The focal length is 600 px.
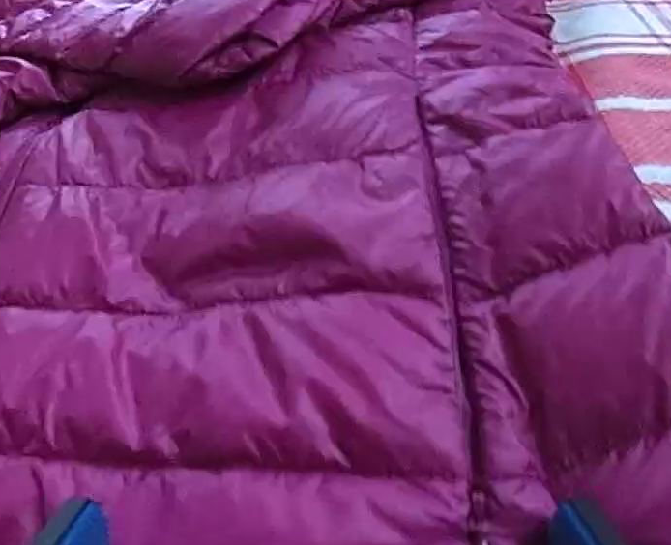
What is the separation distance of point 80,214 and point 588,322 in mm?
140

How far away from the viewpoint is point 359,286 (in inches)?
5.19

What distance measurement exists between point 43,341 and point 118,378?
28 millimetres

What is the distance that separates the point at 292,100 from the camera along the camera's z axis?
182 millimetres

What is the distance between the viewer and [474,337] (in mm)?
121

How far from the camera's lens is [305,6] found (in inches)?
8.03

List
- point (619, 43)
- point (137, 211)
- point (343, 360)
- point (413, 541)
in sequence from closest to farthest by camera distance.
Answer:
point (413, 541) < point (343, 360) < point (137, 211) < point (619, 43)

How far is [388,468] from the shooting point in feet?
0.35

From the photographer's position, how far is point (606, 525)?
8.6 centimetres

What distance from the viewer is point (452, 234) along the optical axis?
0.14 m

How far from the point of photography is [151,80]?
0.19 m

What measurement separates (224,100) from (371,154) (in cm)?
6.1

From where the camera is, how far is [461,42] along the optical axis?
0.19m

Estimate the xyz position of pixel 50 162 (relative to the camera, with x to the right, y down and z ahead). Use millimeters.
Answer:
(-96, -39, 181)

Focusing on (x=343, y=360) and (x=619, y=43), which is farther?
(x=619, y=43)

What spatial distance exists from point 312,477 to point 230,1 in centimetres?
16.4

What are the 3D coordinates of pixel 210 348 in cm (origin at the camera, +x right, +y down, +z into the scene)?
(-2.8, 1.7, 12.7)

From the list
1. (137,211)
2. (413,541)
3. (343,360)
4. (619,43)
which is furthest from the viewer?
(619,43)

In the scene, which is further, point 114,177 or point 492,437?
point 114,177

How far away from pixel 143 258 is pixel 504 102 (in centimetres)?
11.1

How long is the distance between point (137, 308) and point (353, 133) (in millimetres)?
77

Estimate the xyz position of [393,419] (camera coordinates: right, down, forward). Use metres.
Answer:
(0.012, 0.029, 0.112)

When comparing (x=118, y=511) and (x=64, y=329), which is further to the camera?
(x=64, y=329)
